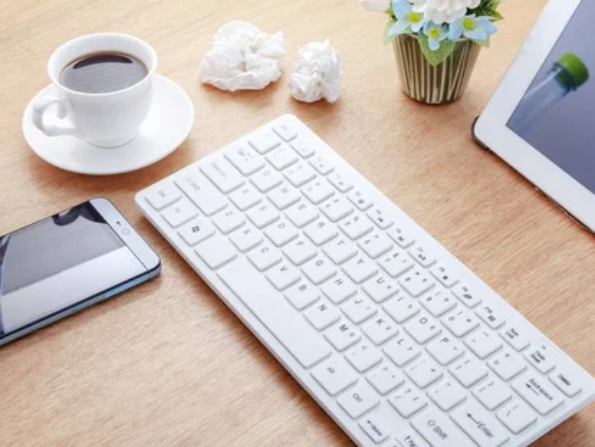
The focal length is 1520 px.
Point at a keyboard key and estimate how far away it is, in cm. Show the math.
Position in the image: (275, 314)
Endpoints: (227, 266), (349, 370)
Span in the image = √((349 − 227)² + (370 − 266)²) = 160 px
Actual span ≈ 9.4 cm
Depth = focal length × actual span / span in the image = 1520 × 9.4 / 160 = 89.3 cm
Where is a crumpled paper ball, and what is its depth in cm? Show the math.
Position in the image: (243, 58)
Endpoints: (199, 69), (285, 48)
Span in the image = √((285 − 199)² + (69 − 48)²) = 89 px
Actual span ≈ 6.1 cm
Depth = focal length × actual span / span in the image = 1520 × 6.1 / 89 = 104.2 cm
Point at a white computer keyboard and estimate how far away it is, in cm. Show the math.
Position in the image: (365, 309)
Endpoints: (197, 163), (529, 443)
Span in the image = √((529 − 197)² + (443 − 163)²) = 434 px
Actual span ≈ 25.6 cm
Depth = focal length × actual span / span in the image = 1520 × 25.6 / 434 = 89.7 cm
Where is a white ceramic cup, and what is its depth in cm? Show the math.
Position in the image: (98, 107)
Endpoints: (48, 135), (151, 48)
Span in the image = √((151 − 48)² + (135 − 48)²) = 135 px
Actual span ≈ 8.6 cm
Depth = focal length × actual span / span in the image = 1520 × 8.6 / 135 = 96.8 cm
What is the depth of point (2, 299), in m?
0.90
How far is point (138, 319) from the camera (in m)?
0.91
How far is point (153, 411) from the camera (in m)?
0.86
